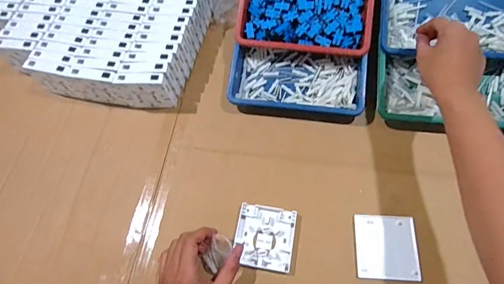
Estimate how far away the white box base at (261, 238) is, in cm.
52.8
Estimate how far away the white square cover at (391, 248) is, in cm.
51.3
